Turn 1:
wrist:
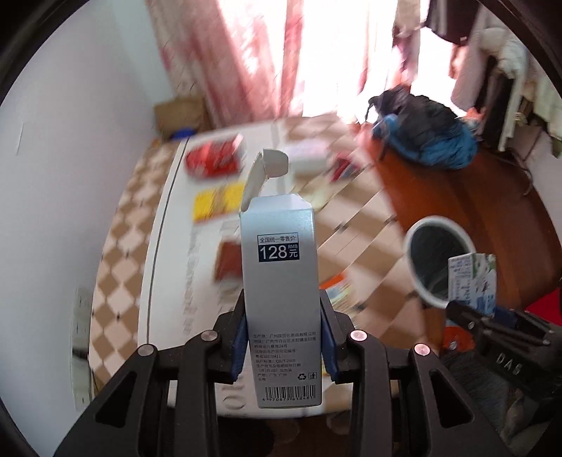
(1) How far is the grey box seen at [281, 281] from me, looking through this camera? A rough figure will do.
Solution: Estimated at 9 cm.
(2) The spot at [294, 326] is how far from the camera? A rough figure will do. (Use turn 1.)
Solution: Its depth is about 9 cm.
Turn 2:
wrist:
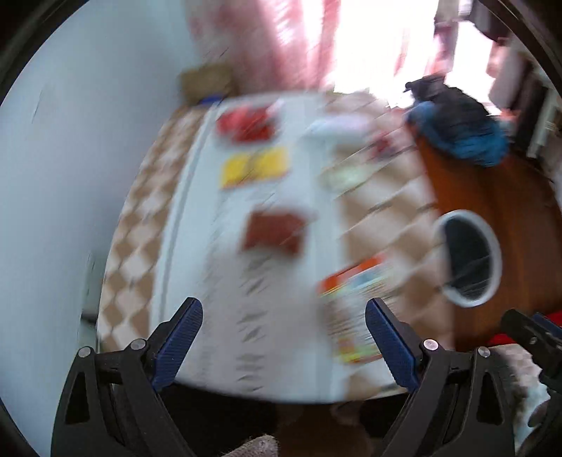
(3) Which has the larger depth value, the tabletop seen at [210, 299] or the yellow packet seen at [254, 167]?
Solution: The yellow packet, by depth.
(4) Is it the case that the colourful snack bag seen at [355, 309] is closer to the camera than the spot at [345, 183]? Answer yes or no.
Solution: Yes.
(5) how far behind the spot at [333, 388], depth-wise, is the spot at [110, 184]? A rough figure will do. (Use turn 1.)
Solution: Estimated 43 cm.
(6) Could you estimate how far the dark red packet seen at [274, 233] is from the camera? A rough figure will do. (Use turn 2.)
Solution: It's roughly 28 cm from the lens.
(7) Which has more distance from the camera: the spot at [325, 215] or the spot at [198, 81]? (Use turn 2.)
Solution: the spot at [198, 81]
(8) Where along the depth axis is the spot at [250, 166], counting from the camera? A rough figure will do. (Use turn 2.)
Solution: It's roughly 34 cm from the lens.
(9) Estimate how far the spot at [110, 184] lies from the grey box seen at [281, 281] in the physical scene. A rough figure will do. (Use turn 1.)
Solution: Somewhere around 92 cm.
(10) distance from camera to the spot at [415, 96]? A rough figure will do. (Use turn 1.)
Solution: Maybe 78 cm.
